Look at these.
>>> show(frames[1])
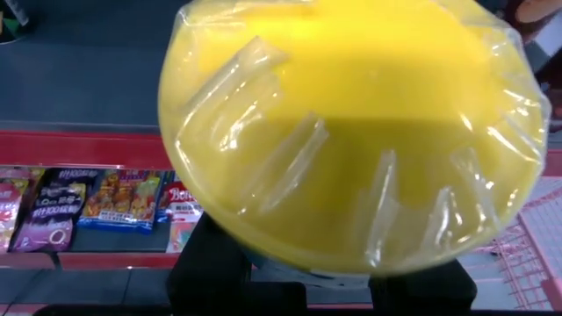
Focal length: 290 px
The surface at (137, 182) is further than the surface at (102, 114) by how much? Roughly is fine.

around 0.37 metres

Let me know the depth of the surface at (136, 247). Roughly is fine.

around 0.63 metres

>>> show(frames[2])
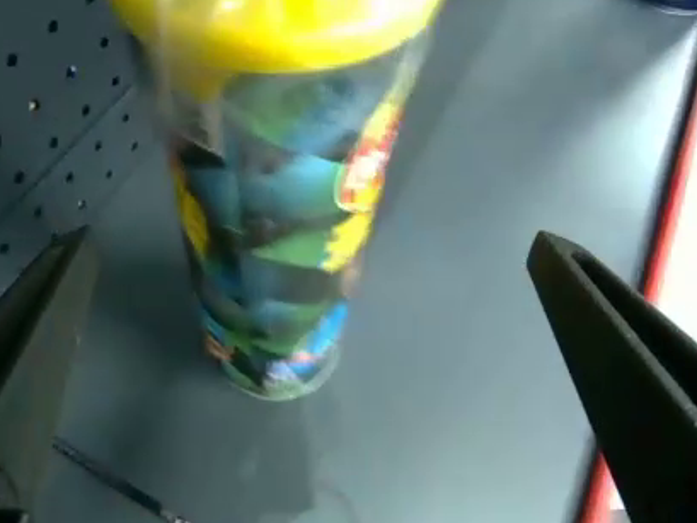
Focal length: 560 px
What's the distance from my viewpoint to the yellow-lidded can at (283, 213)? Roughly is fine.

around 0.15 metres

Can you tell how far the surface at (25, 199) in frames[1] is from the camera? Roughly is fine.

around 0.66 metres

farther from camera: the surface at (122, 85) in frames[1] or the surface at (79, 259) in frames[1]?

the surface at (79, 259) in frames[1]

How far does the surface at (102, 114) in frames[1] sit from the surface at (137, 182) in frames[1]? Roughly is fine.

around 0.41 metres

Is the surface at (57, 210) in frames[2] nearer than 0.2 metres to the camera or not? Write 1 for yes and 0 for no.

0

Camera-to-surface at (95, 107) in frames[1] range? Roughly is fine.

around 0.31 metres

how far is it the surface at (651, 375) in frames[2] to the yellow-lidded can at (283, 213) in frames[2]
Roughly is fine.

around 0.09 metres

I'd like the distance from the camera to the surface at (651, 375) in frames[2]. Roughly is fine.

around 0.09 metres

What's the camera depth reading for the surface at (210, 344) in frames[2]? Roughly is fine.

around 0.24 metres

